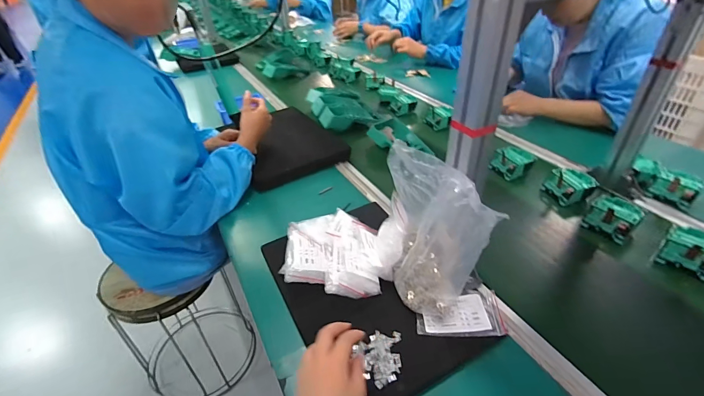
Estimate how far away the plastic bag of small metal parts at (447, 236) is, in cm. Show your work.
Opposite edges: (419, 150), (419, 313)
True size ≈ 22.4 cm
Apparent size = 313 - 150 = 163 px
Focal length ≈ 350 px
Depth = focal length * true size / apparent size = 350 * 22.4 / 163 = 48.1 cm
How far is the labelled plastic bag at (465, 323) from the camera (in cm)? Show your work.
Opposite edges: (416, 316), (500, 316)
True size ≈ 12.4 cm
Apparent size = 500 - 416 = 84 px
Depth = focal length * true size / apparent size = 350 * 12.4 / 84 = 51.7 cm
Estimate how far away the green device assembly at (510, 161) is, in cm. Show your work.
Opposite edges: (495, 149), (525, 172)
True size ≈ 8.8 cm
Apparent size = sqrt((525 - 495)^2 + (172 - 149)^2) = 38 px
Depth = focal length * true size / apparent size = 350 * 8.8 / 38 = 81.1 cm
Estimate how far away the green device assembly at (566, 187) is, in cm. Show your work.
Opposite edges: (551, 170), (585, 199)
True size ≈ 9.3 cm
Apparent size = sqrt((585 - 551)^2 + (199 - 170)^2) = 45 px
Depth = focal length * true size / apparent size = 350 * 9.3 / 45 = 72.3 cm
